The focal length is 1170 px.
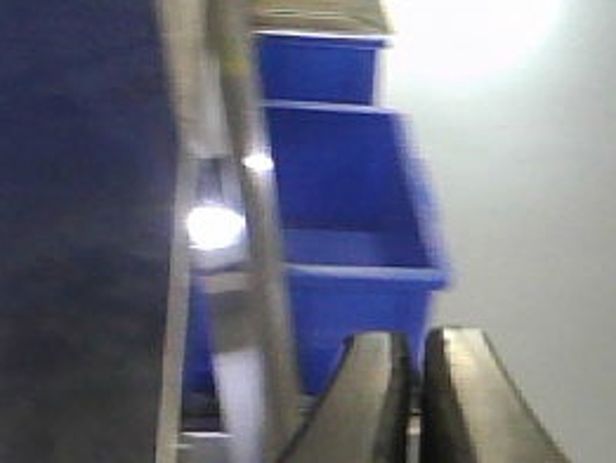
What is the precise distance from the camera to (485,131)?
221.8 cm

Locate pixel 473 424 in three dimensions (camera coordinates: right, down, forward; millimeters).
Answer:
(13, 16, 96)

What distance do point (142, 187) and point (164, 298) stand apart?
3.66 inches

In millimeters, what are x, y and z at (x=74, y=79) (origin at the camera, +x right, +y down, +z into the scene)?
(-135, -89, 689)

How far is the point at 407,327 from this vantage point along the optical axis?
131.6 cm

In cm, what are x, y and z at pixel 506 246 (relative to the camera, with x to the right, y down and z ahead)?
(32.4, 2.6, 190.1)

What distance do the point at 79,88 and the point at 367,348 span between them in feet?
1.938

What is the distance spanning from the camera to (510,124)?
2.225 meters

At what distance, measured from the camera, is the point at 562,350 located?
5.523 feet

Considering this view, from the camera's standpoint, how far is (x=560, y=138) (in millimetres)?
2168

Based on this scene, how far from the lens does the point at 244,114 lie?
692 millimetres

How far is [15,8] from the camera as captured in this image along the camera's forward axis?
77.7 cm

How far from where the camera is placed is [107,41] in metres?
0.726

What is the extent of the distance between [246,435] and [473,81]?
6.345 ft

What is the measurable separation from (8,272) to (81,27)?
0.256 m

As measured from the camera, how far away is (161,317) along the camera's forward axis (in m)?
0.503

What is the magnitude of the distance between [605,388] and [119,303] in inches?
47.74
